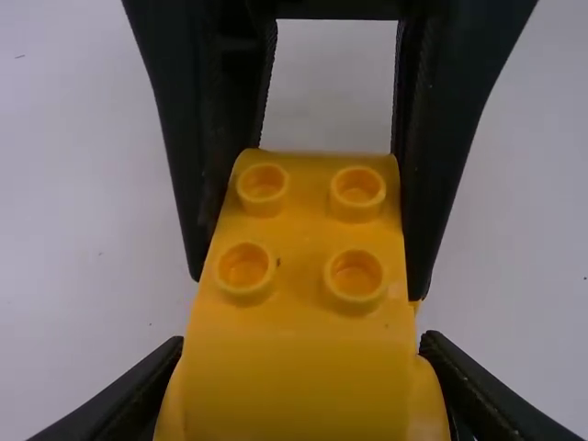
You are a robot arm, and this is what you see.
Operator: Tell me how to nudge the arm so it's aiming right at the orange-yellow block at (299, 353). Answer in cm. Round it.
Robot: 0cm left; 3cm up
Operator: what depth is the orange-yellow block at
Answer in cm. Round it.
Robot: 5cm
